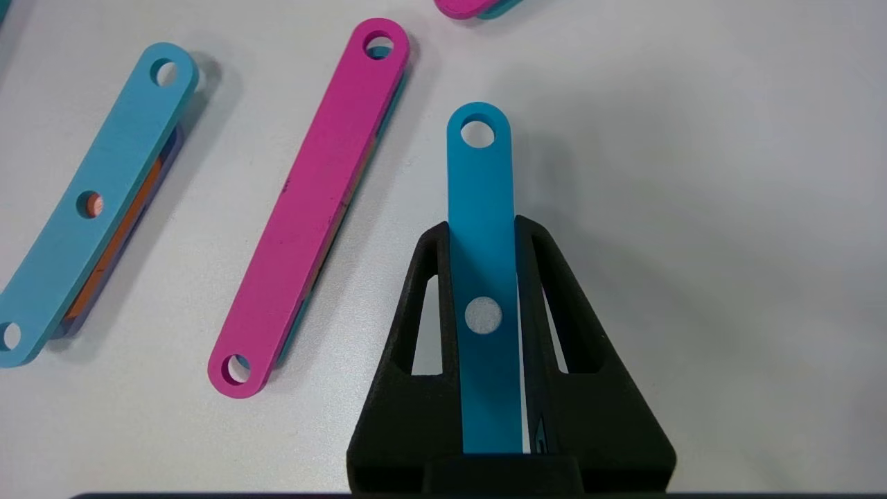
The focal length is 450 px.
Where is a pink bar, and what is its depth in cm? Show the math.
Pixel: (337, 144)
Opposite edges: (279, 194), (339, 221)
Size in pixels = sqrt((339 - 279)^2 + (221 - 194)^2) = 66 px
Actual size: about 2.1 cm
Depth = focal length * actual size / size in pixels = 450 * 2.1 / 66 = 14.3 cm
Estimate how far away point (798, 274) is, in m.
0.139
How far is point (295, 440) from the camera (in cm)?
14.8
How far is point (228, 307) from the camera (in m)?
0.153
